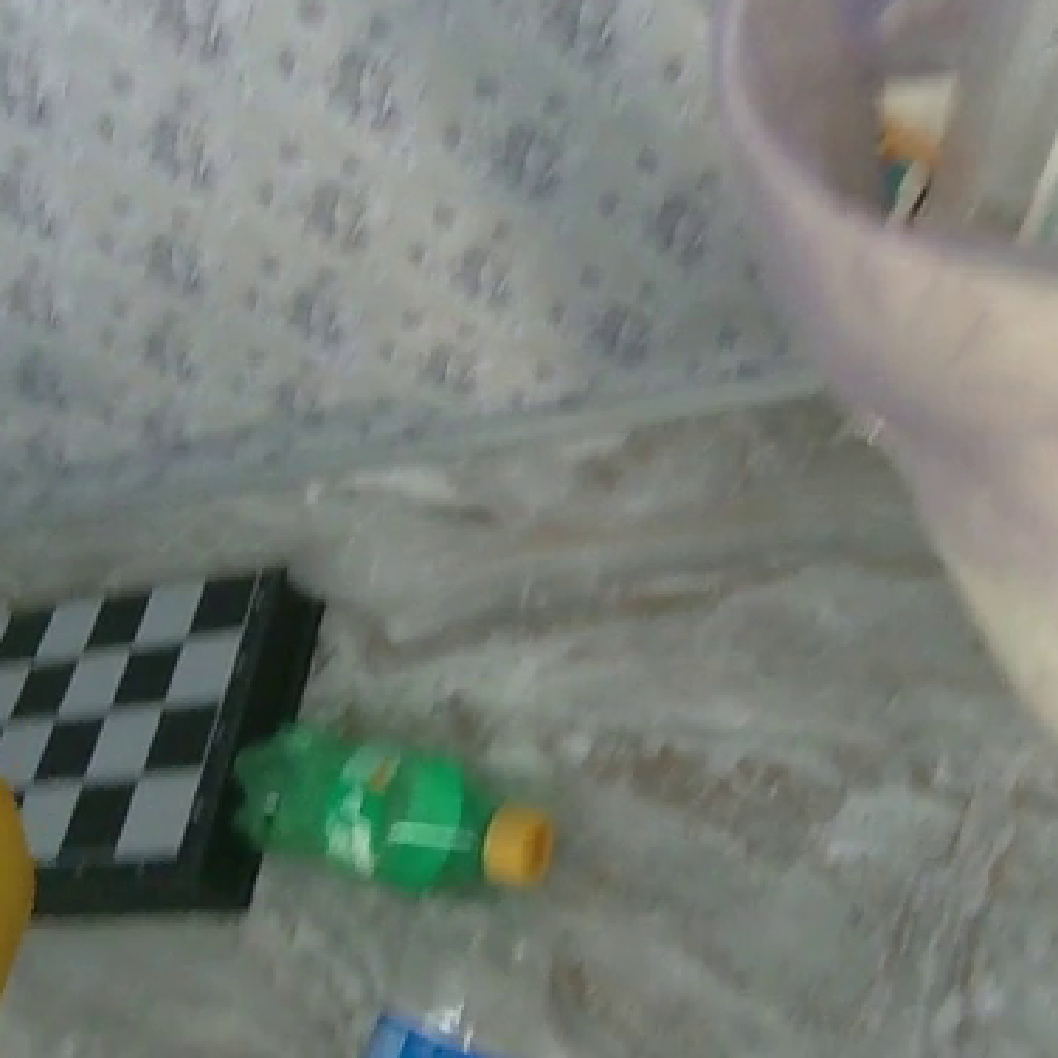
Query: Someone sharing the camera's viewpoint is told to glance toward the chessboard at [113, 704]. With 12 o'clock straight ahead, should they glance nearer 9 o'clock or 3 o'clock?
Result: 9 o'clock
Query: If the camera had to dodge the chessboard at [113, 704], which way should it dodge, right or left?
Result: right
